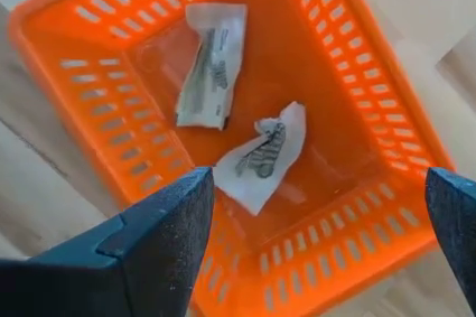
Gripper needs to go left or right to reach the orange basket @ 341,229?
right
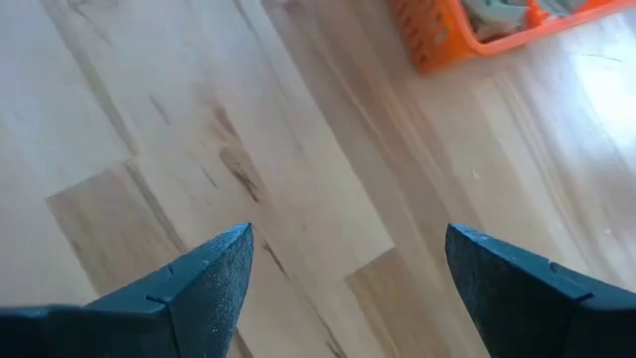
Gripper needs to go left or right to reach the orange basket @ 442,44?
right
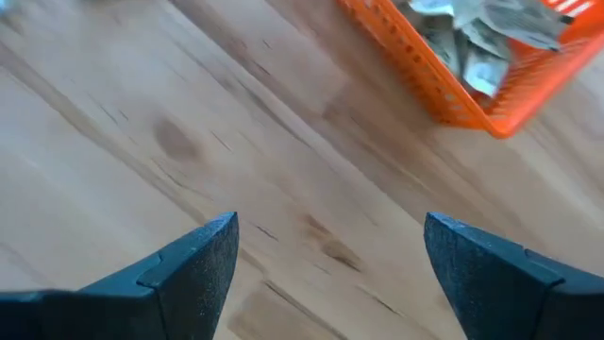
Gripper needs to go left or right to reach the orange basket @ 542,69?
right
